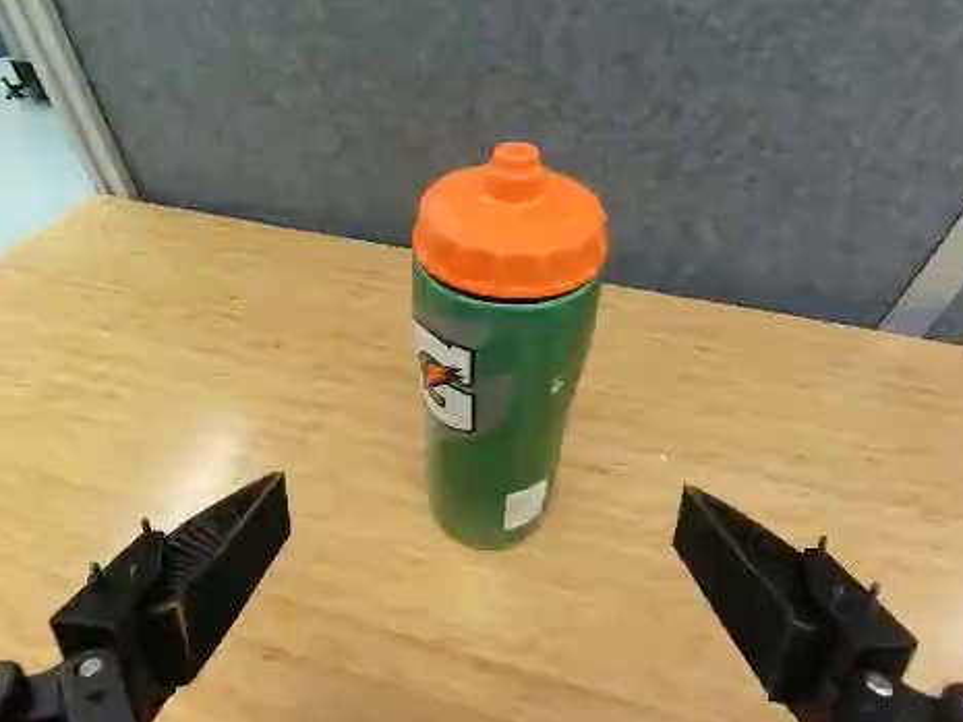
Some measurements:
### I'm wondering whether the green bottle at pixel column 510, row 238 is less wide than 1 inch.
no

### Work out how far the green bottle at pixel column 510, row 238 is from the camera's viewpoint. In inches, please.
6.3

